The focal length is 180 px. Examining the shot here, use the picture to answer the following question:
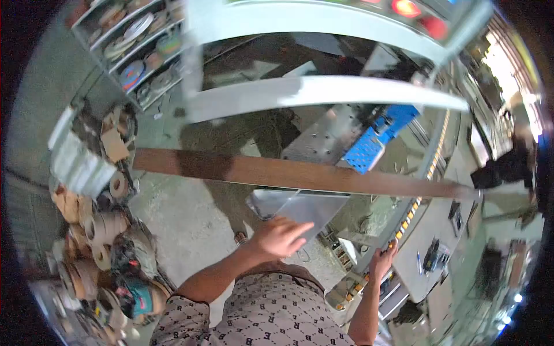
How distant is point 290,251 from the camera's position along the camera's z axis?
0.365 metres

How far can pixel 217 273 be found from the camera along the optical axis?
1.129ft

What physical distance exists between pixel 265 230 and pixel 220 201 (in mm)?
1152

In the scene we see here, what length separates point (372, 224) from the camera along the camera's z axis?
141.7 cm

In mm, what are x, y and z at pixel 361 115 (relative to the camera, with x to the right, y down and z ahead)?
(329, -230, 620)

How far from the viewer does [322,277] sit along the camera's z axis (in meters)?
1.327

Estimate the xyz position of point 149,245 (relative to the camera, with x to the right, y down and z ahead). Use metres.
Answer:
(-1.088, 0.604, 1.124)

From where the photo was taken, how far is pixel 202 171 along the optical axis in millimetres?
483

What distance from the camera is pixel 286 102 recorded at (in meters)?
0.126

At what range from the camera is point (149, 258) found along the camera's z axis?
1.067 metres

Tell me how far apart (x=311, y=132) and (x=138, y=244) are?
1536 millimetres

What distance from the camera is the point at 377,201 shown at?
149.2 centimetres

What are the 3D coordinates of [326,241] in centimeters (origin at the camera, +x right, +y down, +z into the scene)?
(39.9, 55.2, 135.1)

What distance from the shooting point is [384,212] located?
146.4 cm

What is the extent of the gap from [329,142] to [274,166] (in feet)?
0.684
